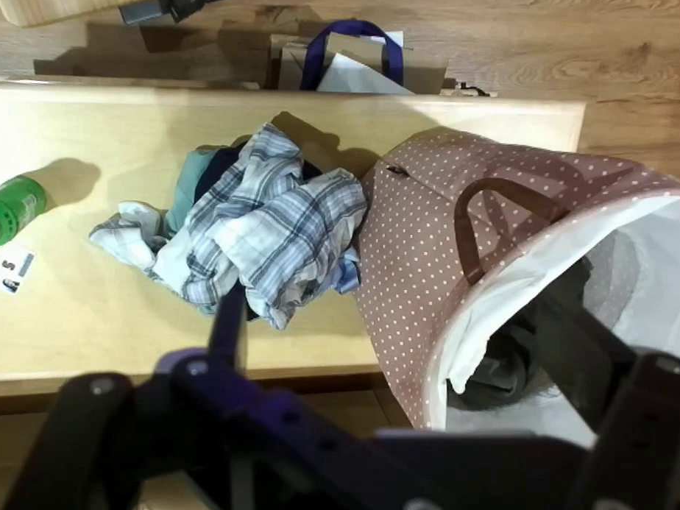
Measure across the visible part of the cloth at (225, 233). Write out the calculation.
True span ≈ 28.9 cm
Opposite edges: (185, 298), (286, 136)
Span in pixels = sqrt((286 - 185)^2 + (298 - 136)^2) = 191 px
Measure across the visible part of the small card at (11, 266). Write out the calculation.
True span ≈ 8.1 cm
Opposite edges: (0, 289), (21, 247)
Span in pixels = sqrt((21 - 0)^2 + (289 - 247)^2) = 47 px
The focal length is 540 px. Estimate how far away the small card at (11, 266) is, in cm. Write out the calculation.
Distance from the camera = focal length * true span / span in pixels = 540 * 8.1 / 47 = 93.1 cm
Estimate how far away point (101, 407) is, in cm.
10.1
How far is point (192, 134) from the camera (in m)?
0.859
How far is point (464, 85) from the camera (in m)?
1.262
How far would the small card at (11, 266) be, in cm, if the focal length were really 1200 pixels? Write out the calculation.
Distance from the camera = focal length * true span / span in pixels = 1200 * 8.1 / 47 = 206.8 cm
